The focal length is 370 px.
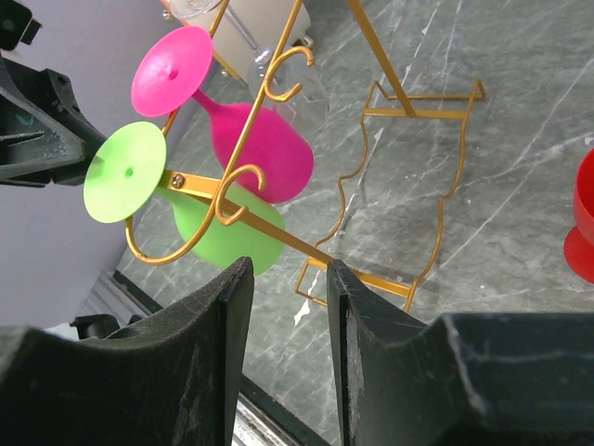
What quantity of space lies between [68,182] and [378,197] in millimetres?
379

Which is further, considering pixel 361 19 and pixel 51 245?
pixel 51 245

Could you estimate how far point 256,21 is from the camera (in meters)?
0.600

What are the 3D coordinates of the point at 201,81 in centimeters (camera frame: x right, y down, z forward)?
(-6.7, -9.2, 24.0)

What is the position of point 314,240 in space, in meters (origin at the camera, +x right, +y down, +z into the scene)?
(0.016, 0.030, 0.562)

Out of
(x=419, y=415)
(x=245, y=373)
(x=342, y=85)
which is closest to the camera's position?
(x=419, y=415)

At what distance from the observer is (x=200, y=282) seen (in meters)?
0.662

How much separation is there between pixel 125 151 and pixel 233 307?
193mm

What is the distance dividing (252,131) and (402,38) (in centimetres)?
42.2

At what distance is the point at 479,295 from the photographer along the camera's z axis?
41.6 centimetres

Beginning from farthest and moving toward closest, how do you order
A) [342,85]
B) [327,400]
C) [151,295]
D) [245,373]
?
[151,295], [342,85], [245,373], [327,400]

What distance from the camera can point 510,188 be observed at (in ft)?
1.432

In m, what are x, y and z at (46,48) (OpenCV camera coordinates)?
(-0.466, -0.311, 0.654)

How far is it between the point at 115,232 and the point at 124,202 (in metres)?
0.688

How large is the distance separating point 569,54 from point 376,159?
271 millimetres

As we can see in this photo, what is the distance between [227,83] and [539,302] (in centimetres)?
74.0

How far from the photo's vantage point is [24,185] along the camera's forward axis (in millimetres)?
290

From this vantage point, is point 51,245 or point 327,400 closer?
point 327,400

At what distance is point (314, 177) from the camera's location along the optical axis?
0.606m

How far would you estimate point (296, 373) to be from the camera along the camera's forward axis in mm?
502

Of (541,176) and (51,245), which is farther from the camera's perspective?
(51,245)

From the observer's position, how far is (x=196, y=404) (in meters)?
0.078

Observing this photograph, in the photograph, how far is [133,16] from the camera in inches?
29.35
